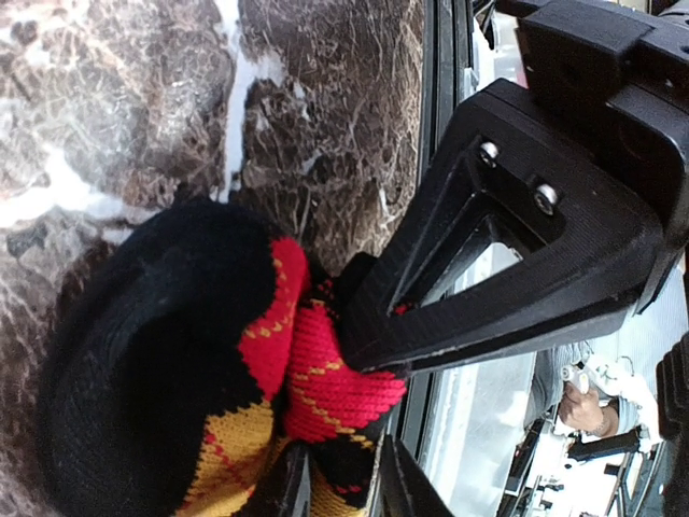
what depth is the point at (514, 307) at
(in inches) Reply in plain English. The z-distance from the camera to the point at (514, 307) is 3 inches.
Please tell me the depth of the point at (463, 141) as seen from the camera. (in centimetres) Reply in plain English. The distance between the lens and the point at (463, 141) is 9 centimetres.
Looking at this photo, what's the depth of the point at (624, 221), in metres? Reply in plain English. The distance from the camera to the point at (624, 221) is 0.06 metres.
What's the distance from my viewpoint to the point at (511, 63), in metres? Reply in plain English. The range from the camera to the point at (511, 63) is 0.34 metres.
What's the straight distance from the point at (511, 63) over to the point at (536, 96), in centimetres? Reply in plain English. The vector from the point at (511, 63) to the point at (536, 96) has a length of 34 centimetres.
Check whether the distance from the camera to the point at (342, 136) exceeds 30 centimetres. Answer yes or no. no
